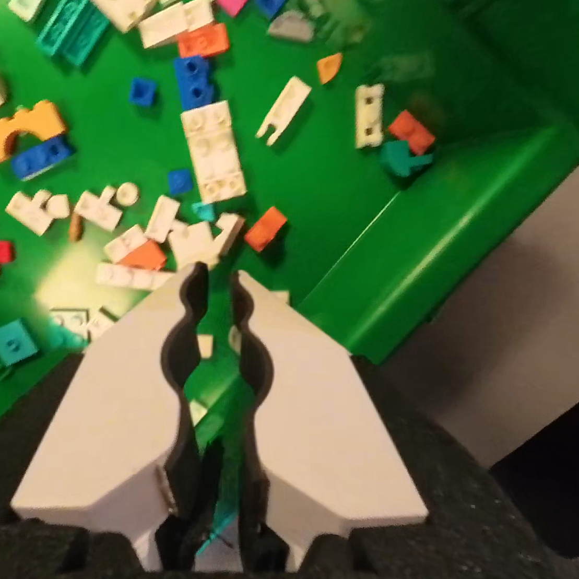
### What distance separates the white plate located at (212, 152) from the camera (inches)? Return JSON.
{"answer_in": 6.3}

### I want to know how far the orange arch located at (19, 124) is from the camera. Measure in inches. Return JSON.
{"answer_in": 5.5}

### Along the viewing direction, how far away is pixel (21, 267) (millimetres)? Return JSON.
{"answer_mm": 159}

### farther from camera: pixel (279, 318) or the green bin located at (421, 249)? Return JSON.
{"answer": "green bin located at (421, 249)"}

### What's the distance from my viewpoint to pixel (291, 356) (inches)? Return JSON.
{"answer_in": 3.8}

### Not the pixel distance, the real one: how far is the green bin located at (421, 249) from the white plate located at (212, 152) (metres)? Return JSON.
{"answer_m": 0.082}

